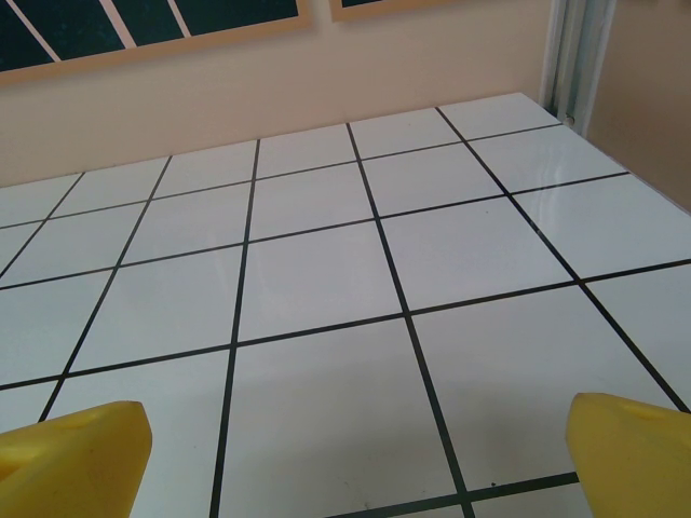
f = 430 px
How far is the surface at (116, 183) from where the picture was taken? 0.44 m
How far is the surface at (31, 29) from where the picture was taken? 0.39 m
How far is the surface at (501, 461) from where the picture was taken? 0.17 m
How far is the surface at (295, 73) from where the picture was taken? 0.44 m
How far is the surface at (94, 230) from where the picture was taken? 0.37 m
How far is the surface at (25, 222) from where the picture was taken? 0.40 m
